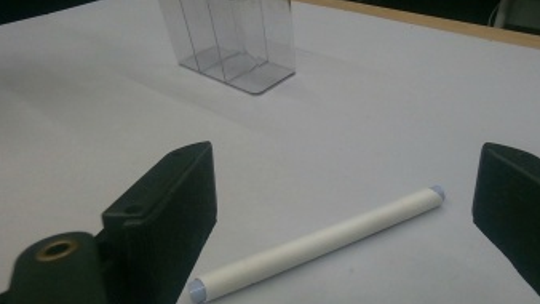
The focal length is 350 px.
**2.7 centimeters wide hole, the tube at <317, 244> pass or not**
Yes.

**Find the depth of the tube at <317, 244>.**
17.8 centimeters.

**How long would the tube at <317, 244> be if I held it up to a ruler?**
14.3 centimeters.

